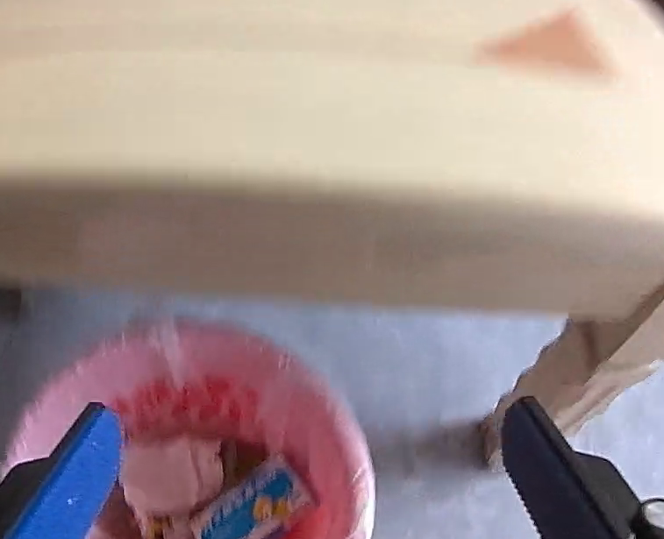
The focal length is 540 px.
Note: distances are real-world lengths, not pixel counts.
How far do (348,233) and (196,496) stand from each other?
0.35 m

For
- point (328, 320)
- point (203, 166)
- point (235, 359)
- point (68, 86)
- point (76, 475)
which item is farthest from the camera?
point (328, 320)

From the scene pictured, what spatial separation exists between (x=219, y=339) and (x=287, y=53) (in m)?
0.21

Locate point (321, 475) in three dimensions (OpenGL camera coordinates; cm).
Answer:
(-0.8, -16.5, -41.2)

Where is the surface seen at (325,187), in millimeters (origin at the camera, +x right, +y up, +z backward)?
(-3, 35, -229)

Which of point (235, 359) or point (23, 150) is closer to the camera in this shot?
point (23, 150)

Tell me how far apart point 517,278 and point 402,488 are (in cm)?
41.4

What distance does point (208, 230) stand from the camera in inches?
9.57

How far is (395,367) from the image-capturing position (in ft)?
2.27

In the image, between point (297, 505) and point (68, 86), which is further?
point (297, 505)

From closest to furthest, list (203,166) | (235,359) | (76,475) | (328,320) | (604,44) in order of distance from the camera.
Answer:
(76,475), (203,166), (604,44), (235,359), (328,320)

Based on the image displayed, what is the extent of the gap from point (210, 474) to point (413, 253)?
0.34 meters

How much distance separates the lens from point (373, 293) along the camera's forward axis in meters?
0.28

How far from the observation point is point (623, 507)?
0.07m

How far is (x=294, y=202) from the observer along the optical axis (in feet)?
0.75

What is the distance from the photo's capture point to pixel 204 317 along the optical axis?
28.12 inches

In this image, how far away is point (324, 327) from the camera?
722 mm

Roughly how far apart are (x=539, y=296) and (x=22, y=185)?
0.28 m

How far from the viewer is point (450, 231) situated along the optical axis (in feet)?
0.79

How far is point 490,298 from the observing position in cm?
29.3

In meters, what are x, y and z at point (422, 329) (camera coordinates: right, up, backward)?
(0.123, -0.081, -0.730)

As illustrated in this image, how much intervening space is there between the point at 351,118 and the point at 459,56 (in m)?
0.10

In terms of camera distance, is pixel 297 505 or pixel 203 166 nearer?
pixel 203 166
